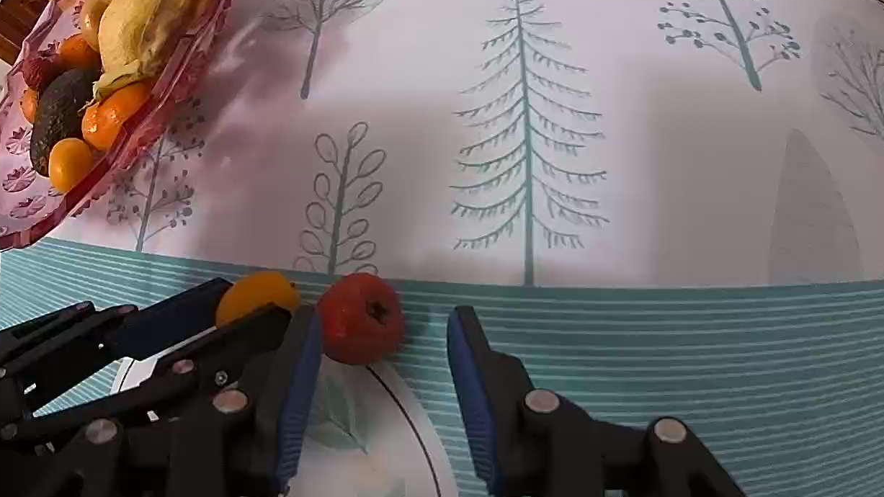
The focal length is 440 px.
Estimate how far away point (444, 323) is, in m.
0.16
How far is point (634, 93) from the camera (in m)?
0.16
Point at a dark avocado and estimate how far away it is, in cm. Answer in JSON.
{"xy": [63, 98], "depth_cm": 22.7}
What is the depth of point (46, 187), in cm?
23.9
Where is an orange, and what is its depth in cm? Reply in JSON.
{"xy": [71, 160], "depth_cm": 21.3}
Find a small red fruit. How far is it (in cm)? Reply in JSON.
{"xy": [359, 310], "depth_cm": 14.4}
